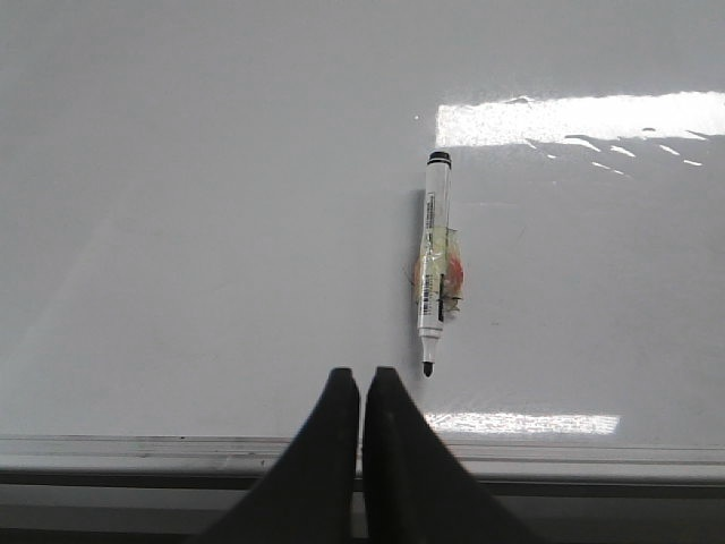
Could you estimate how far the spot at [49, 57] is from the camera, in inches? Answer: I'd estimate 16.6 inches.
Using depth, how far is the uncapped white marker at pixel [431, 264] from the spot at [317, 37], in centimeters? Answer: My estimate is 20.6 centimeters.
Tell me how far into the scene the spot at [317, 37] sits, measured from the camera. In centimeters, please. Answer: The spot at [317, 37] sits about 42.4 centimeters away.
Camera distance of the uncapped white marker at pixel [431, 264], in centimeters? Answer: Maybe 33.2 centimeters.
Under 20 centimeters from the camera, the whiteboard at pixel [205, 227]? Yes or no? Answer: no
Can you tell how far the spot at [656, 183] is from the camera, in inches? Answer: Its depth is about 14.6 inches.
